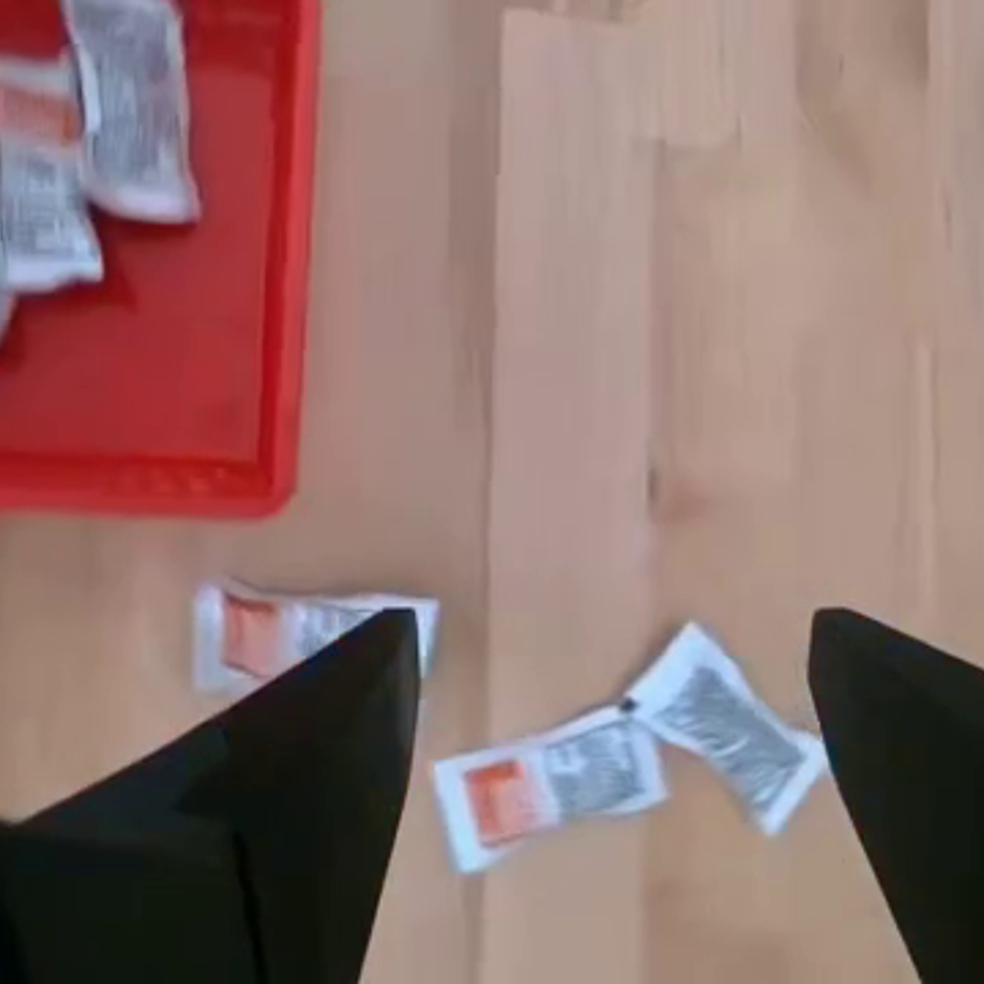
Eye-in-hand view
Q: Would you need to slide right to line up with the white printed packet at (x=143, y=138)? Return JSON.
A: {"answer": false}
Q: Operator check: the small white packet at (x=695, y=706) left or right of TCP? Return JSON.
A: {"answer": "right"}
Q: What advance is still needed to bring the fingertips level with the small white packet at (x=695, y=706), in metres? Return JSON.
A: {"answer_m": 0.128}
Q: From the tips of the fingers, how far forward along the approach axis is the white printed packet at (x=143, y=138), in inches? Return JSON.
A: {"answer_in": 5.6}
